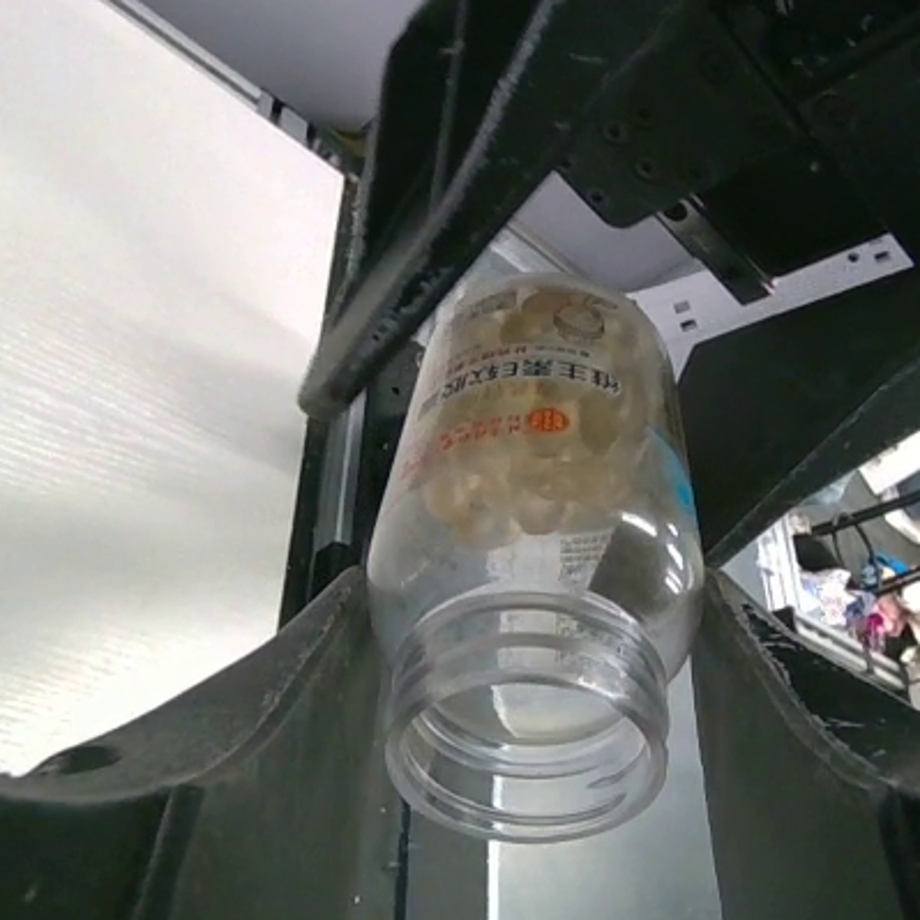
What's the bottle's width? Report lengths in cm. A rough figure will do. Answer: 5
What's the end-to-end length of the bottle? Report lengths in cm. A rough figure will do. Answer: 9
